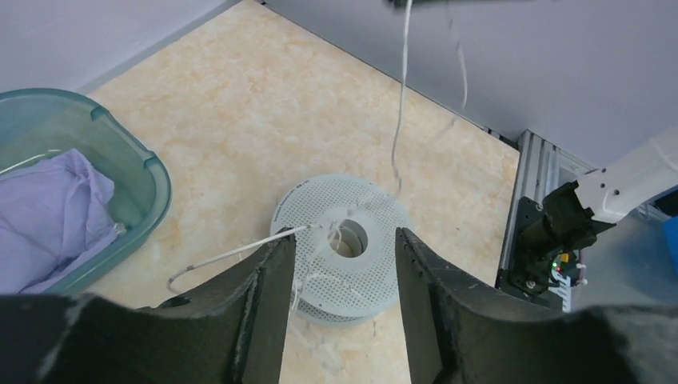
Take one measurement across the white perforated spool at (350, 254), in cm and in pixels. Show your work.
True size ≈ 19.7 cm
Edge pixels: (323, 175), (371, 316)
Size in pixels = √((371 − 323)² + (316 − 175)²) = 149 px
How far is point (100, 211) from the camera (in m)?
0.381
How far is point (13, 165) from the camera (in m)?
0.428
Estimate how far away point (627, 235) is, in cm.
70.5
